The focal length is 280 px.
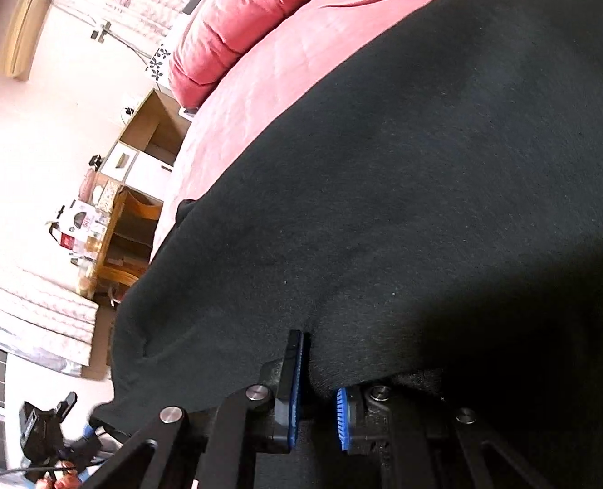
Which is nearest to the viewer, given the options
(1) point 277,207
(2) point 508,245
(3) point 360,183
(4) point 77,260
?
(2) point 508,245

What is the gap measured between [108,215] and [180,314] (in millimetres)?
1349

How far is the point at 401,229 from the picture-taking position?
9.8 centimetres

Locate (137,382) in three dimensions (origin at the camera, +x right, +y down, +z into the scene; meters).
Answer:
(-0.187, 0.150, 0.245)

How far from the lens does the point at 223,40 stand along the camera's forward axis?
0.516m

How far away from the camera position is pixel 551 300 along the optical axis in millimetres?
55

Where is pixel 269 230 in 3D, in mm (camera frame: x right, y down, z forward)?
(-17, -7, 146)

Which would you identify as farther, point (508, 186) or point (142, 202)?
point (142, 202)

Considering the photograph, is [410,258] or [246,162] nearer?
[410,258]

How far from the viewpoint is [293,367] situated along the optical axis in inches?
3.50

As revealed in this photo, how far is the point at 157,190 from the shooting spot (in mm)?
1471

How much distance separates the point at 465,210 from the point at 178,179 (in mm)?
512

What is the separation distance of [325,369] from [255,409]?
1.32 inches

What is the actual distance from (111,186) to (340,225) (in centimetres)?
152.4

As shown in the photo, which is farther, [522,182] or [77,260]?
[77,260]

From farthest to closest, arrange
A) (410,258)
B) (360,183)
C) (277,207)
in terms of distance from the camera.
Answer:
(277,207) > (360,183) > (410,258)

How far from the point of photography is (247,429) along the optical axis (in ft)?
0.193

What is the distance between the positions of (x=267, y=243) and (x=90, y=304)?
149.0 centimetres

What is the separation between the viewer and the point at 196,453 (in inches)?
2.34

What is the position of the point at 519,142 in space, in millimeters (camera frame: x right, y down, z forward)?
(76, -38, 71)

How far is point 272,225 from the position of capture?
0.144 m

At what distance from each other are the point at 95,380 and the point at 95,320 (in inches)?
13.49

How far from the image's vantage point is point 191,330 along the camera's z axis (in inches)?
7.55
